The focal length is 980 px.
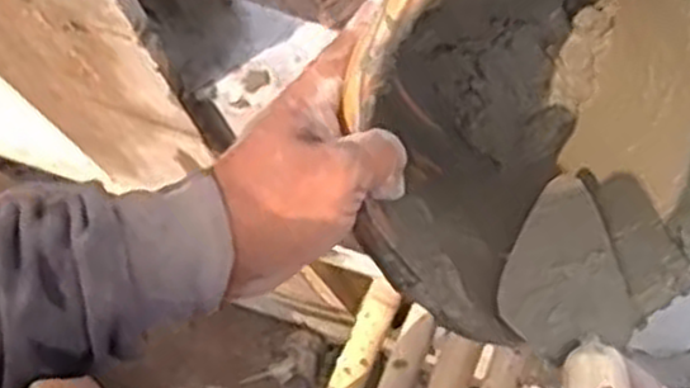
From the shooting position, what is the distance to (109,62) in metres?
0.691

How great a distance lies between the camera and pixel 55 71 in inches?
29.66

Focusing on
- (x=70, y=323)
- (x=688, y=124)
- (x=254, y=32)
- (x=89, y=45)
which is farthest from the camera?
(x=254, y=32)

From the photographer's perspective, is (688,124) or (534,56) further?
(534,56)

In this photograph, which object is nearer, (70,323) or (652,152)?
(70,323)

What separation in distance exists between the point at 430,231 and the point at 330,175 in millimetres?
149

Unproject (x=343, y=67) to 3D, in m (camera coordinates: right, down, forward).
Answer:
(0.000, -0.062, 0.487)

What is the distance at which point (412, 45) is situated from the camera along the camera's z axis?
66.2cm

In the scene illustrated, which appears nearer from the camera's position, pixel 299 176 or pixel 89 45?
pixel 299 176

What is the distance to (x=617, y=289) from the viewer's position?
582 millimetres

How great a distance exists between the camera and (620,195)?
63.4 centimetres

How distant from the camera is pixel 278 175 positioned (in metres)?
0.449

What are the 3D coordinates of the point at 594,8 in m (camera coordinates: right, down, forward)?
(0.166, -0.124, 0.644)

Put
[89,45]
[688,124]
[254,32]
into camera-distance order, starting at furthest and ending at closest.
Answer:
[254,32], [89,45], [688,124]

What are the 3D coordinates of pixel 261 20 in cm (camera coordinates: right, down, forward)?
(-6.0, -12.8, 74.8)

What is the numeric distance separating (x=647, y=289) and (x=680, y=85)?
128 millimetres

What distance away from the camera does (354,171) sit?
44.8cm

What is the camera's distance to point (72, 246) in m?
0.425

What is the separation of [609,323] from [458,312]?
9.2 cm

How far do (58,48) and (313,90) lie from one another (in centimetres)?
27.7

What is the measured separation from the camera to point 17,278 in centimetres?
41.6

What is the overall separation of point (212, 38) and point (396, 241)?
0.292m

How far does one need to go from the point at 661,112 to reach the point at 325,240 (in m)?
0.271
